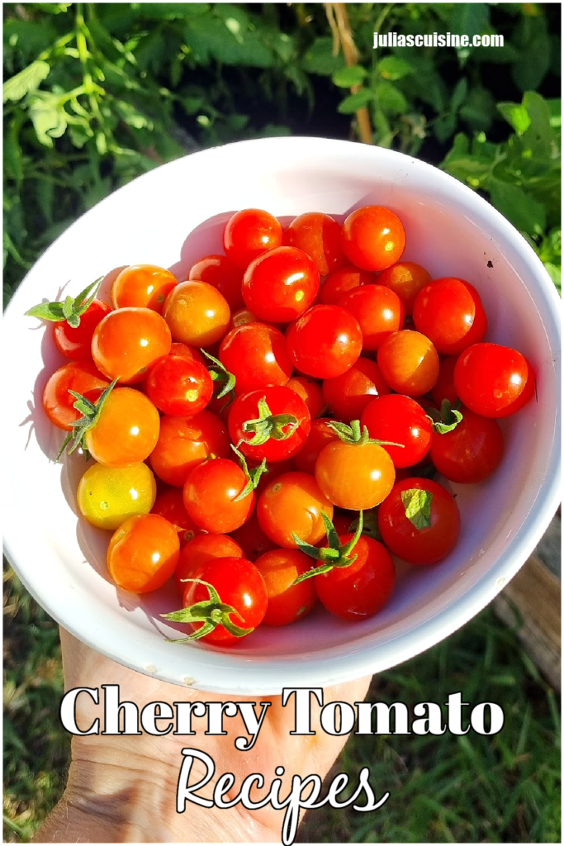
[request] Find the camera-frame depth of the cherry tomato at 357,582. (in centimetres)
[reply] 35.8 cm.
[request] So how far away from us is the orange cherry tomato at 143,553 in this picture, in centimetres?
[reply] 36.0 cm.
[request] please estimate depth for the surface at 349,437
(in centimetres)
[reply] 35.9 cm.
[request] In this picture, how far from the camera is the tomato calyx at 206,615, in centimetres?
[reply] 35.0 cm.
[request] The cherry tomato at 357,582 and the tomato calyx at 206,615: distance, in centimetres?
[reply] 4.8 cm.
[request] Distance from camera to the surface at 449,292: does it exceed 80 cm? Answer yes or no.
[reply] No.
